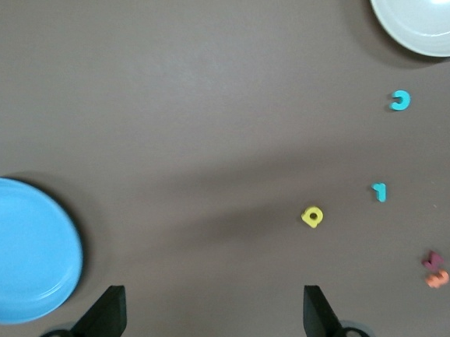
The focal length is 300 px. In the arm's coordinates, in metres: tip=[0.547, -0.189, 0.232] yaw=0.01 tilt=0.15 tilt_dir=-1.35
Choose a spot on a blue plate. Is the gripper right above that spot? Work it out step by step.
Blue plate: at (32, 246)
Going straight down, the gripper lands at: (220, 183)
Gap right in the image ≈ -0.254 m
Gap up in the image ≈ -0.076 m
Image right, in the arm's axes = (cos(yaw), sin(yaw)) = (cos(0.01), sin(0.01)) = (1.000, 0.010)
Image up, in the arm's axes = (-sin(yaw), cos(yaw)) = (-0.010, 1.000)
Move = gap right · image right + gap up · image up = -0.254 · (1.000, 0.010) + (-0.076) · (-0.010, 1.000) = (-0.253, -0.079) m
Goal = tip + move = (0.547, -0.189) + (-0.253, -0.079) = (0.294, -0.268) m
Length of the move = √((-0.253)² + (-0.079)²) = 0.265 m
Lined up (within 0.02 m)? 0.265 ≥ 0.02, so no
